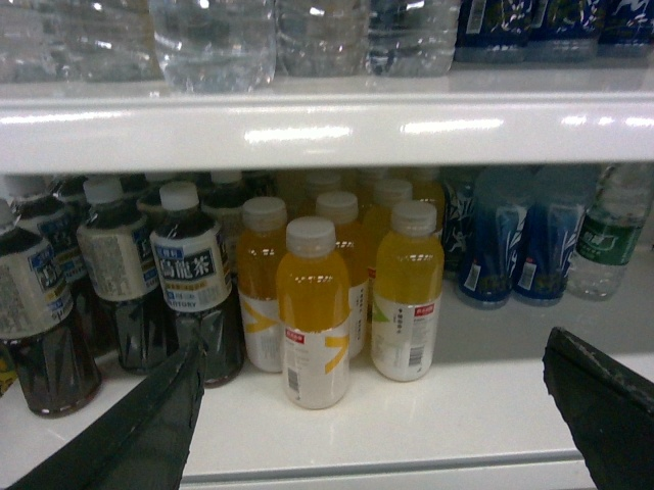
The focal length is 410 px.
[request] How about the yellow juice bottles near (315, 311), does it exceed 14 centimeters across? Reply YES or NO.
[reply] NO
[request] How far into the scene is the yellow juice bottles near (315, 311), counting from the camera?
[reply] Close to 33.8 centimeters.
